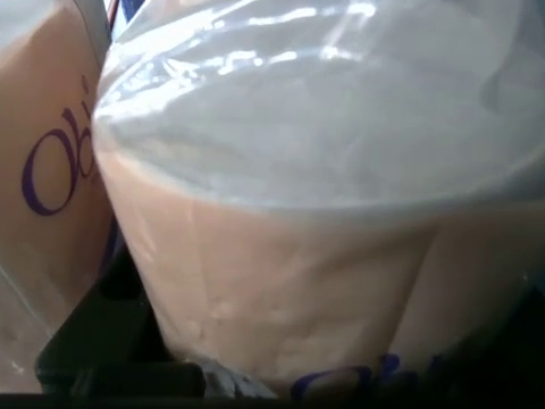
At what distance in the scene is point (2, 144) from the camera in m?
0.079

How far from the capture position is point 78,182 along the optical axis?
104mm

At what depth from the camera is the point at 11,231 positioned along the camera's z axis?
0.280ft

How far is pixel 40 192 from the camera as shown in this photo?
0.091 m

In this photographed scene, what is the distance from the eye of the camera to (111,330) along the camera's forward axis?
0.073 meters

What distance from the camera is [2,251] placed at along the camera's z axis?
0.277 ft

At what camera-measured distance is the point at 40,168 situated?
0.293 feet

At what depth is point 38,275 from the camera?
95mm
